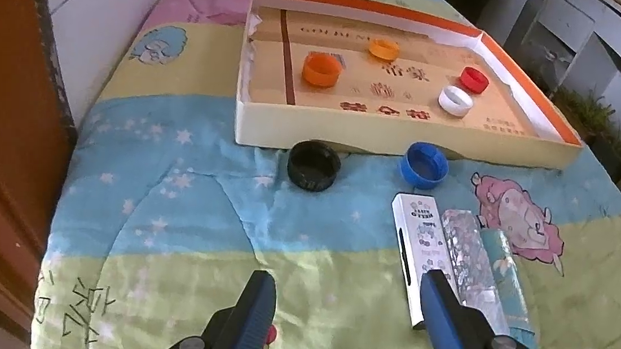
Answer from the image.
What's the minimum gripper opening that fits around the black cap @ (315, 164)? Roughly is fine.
3cm.

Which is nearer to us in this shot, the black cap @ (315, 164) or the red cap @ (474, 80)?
The black cap.

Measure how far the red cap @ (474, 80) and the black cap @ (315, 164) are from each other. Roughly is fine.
22cm.

